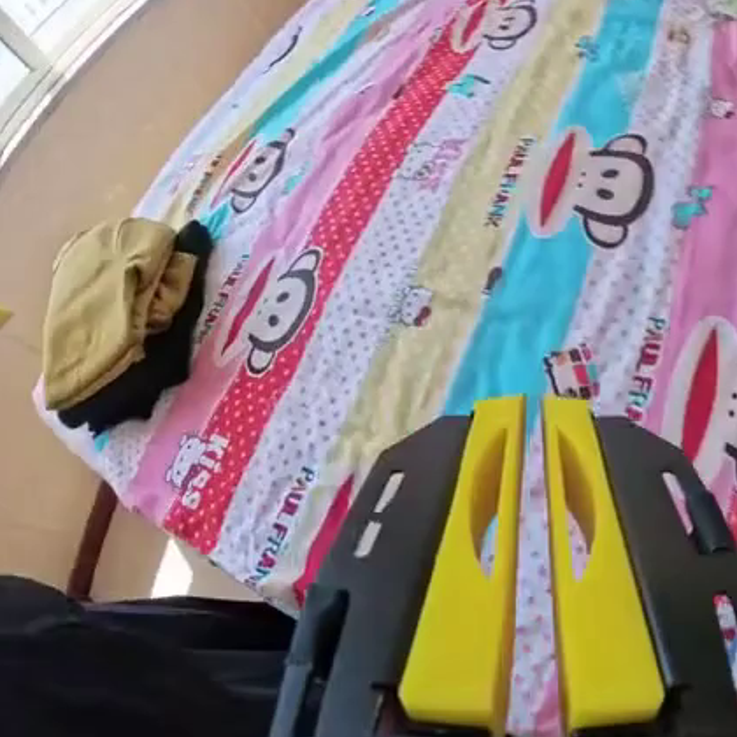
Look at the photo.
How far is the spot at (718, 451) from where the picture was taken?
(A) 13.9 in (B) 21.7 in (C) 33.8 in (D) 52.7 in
(A) 13.9 in
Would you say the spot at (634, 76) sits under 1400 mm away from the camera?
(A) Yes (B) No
(A) Yes
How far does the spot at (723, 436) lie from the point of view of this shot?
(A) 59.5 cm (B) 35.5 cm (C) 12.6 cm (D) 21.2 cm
(B) 35.5 cm
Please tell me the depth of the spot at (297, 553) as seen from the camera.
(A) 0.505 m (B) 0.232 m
(A) 0.505 m
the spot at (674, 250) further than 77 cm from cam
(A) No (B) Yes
(A) No
